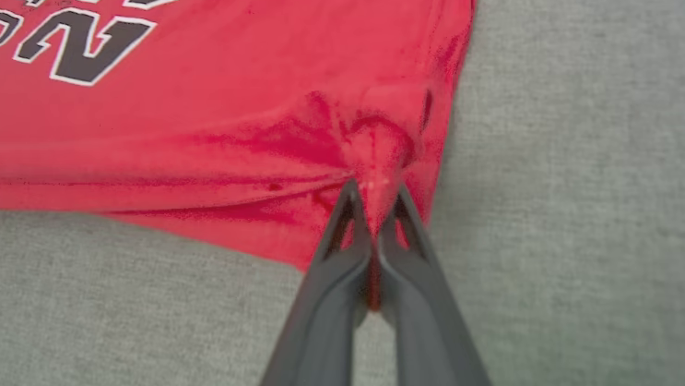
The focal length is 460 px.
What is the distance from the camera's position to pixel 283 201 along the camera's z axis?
0.150 meters

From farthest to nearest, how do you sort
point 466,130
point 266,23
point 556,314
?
1. point 266,23
2. point 466,130
3. point 556,314

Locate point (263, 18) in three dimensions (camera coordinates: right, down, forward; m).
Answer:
(-0.034, -0.076, 0.192)

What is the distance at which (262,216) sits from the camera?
0.153 m

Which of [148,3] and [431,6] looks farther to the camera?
[148,3]

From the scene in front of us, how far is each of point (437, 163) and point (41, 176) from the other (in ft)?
0.517

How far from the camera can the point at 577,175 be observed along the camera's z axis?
0.133m

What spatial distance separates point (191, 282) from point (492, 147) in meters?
0.112

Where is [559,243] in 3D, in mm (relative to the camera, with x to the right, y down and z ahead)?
(63, 15, 129)

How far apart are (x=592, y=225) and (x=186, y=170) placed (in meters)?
0.133

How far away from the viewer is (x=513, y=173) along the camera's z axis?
139mm

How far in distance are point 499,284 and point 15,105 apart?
0.741 ft

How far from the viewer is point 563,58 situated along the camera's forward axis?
0.148 metres

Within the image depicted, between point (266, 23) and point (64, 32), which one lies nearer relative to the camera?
point (266, 23)

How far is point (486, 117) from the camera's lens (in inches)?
5.81

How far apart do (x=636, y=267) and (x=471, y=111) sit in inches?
2.68

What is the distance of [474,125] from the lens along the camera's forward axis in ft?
0.486

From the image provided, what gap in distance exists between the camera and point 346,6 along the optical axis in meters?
0.181

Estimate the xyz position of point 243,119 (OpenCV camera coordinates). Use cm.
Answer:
(-3.4, -2.6, 15.7)

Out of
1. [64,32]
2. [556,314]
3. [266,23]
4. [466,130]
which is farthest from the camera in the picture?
[64,32]

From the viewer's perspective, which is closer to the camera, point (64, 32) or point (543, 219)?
point (543, 219)

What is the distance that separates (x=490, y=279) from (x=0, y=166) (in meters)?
0.200

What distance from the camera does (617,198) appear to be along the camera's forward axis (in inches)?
5.04
